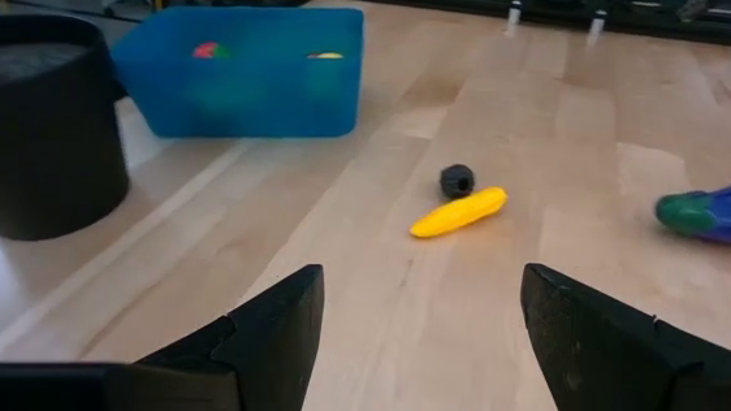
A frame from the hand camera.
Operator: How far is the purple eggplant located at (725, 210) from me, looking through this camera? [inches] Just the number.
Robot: 9.0
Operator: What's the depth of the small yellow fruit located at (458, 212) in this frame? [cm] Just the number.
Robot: 24.9
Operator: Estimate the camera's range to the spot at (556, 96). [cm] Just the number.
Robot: 39.5
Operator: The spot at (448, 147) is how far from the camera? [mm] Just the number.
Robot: 327
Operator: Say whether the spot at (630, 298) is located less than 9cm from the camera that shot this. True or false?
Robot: false
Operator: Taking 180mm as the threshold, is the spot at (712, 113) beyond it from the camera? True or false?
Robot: true
